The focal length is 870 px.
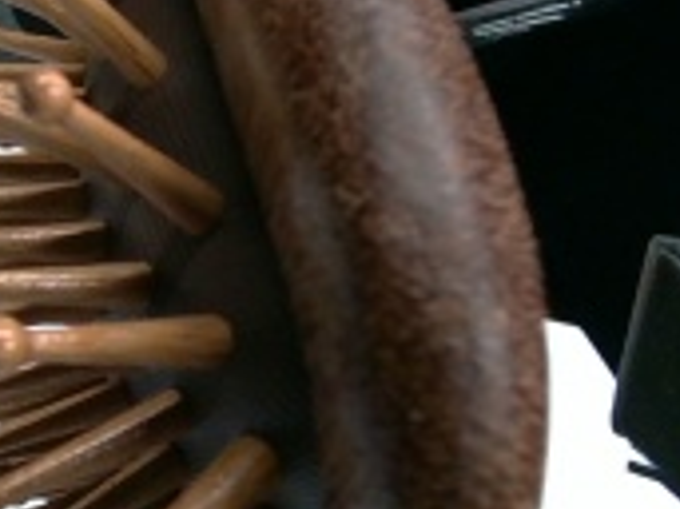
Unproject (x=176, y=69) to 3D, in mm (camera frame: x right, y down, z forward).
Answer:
(-12, -13, 62)

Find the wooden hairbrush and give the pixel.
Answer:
(296, 308)

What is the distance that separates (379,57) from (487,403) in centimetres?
1.7

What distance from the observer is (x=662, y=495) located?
0.524 m

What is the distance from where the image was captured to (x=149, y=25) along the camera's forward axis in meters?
0.067

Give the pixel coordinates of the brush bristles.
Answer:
(69, 343)

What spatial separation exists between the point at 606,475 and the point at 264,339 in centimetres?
47.7

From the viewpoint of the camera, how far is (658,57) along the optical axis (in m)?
1.302

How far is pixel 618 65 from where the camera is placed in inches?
52.52

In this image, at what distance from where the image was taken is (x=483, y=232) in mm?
41

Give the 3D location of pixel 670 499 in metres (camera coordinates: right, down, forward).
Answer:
(0.178, 0.136, 0.528)

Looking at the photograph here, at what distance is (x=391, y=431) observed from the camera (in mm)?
40

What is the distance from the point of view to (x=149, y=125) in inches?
2.48

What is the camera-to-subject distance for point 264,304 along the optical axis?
5.1 centimetres
